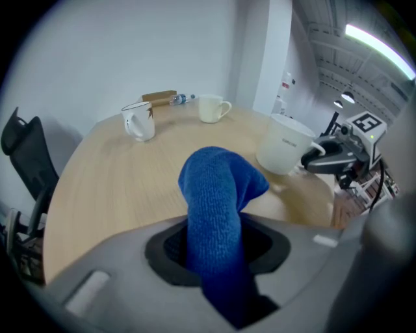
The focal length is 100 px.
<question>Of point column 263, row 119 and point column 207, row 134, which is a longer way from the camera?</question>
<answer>point column 263, row 119</answer>
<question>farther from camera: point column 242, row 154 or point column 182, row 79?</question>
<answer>point column 182, row 79</answer>
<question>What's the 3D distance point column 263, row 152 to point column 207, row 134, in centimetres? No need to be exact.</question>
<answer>approximately 16 cm</answer>
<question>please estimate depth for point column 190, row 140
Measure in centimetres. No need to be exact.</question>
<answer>approximately 25 cm</answer>
